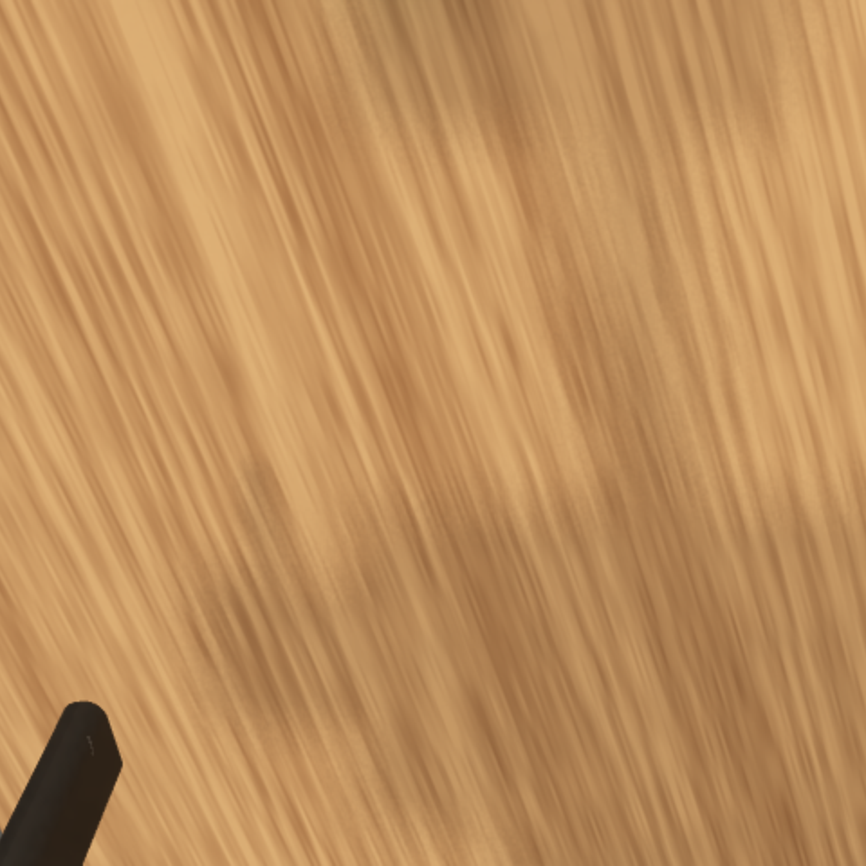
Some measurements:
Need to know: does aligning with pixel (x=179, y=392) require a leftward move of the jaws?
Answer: yes
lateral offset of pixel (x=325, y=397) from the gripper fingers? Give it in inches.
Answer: 1.4 inches left
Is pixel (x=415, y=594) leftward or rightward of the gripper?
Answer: left
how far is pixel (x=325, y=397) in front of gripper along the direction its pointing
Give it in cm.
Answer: 5.7 centimeters
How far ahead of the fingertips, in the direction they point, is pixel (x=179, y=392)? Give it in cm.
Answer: 5.6 centimeters
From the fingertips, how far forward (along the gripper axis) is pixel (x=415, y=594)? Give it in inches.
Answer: 1.9 inches
